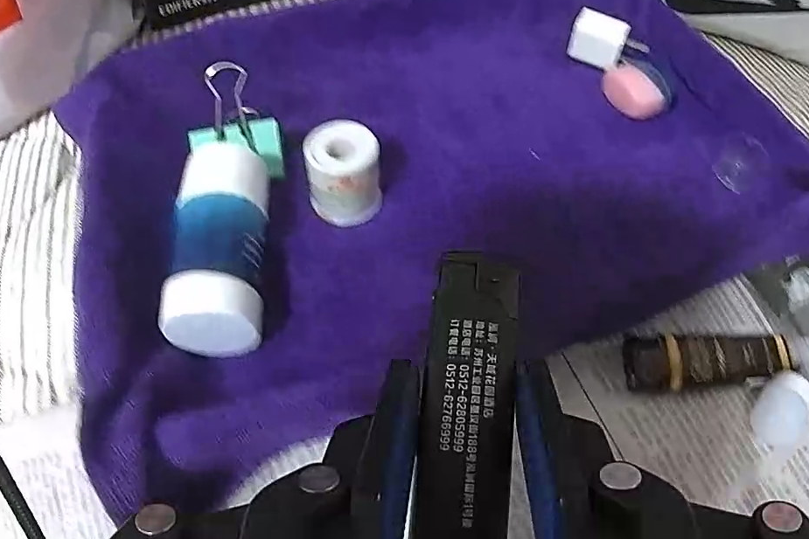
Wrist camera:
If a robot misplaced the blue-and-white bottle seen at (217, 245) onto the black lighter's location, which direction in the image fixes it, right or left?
left
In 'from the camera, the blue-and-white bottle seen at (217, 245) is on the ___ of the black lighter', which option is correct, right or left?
left
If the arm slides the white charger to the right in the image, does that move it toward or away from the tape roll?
away from
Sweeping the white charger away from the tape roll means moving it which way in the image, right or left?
right
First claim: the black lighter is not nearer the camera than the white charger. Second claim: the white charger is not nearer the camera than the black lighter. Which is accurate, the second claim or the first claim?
the second claim
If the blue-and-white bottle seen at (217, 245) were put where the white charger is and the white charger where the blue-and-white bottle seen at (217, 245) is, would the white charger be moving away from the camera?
no
